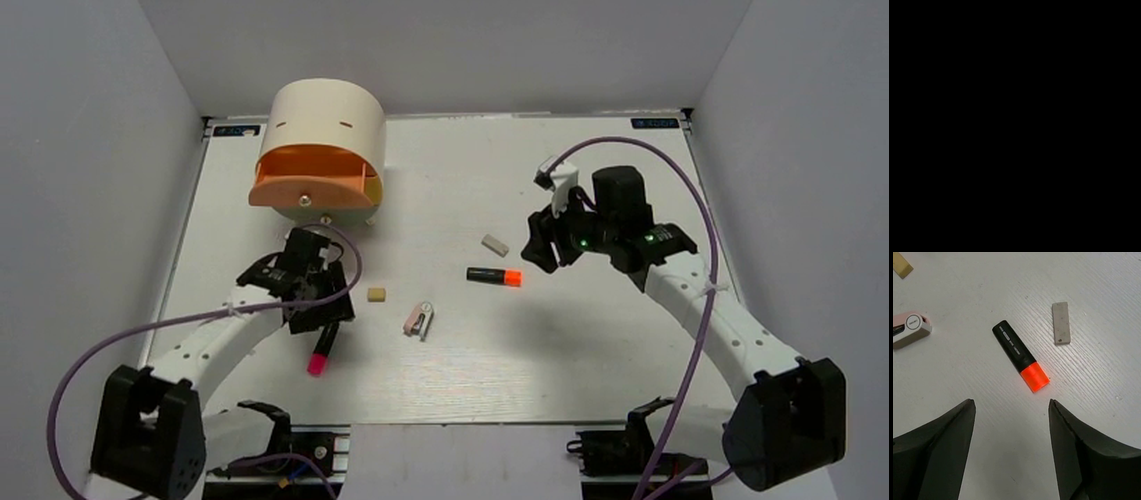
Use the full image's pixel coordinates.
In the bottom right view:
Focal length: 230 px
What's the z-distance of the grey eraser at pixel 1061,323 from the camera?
296 millimeters

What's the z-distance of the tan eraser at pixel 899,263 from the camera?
326 millimeters

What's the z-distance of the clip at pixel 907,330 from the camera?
304 millimeters

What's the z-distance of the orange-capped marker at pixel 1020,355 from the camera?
295 millimeters

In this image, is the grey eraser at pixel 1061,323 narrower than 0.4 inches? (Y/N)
N

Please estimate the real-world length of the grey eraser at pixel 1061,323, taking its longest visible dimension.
56 millimeters

